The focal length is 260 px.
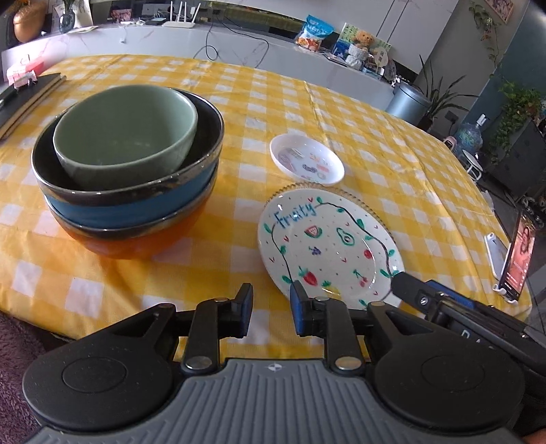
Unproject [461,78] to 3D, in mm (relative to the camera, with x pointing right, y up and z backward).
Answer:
(1546, 1227, -1382)

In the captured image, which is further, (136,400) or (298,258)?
(298,258)

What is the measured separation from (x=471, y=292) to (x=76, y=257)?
467 mm

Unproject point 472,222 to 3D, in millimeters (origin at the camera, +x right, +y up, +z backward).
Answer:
(411, 10, -409)

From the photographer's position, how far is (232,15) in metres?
1.276

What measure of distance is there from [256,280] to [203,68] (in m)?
0.480

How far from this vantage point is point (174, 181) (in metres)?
0.114

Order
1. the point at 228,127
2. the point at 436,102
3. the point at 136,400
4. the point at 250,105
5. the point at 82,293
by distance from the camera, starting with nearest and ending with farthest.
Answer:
1. the point at 136,400
2. the point at 82,293
3. the point at 228,127
4. the point at 250,105
5. the point at 436,102

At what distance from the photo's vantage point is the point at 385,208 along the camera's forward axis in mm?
322

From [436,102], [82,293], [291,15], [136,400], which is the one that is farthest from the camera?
[436,102]

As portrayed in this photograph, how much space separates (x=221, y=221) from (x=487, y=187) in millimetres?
2981

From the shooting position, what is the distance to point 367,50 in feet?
4.534

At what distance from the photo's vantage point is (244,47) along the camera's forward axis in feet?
4.151

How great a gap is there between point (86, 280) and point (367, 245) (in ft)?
0.841

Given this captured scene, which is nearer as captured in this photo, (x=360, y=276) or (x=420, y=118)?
(x=360, y=276)

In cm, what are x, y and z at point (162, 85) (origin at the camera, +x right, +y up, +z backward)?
(-19.4, 25.0, -36.5)

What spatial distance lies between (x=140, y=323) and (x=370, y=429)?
7.9 centimetres

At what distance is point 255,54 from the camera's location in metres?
1.308

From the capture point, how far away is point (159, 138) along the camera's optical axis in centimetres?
17.8

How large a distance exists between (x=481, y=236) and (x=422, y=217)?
20.2 cm

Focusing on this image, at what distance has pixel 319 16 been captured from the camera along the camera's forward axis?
4.202 feet

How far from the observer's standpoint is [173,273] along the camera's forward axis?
18.5 cm

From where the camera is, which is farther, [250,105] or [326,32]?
[326,32]
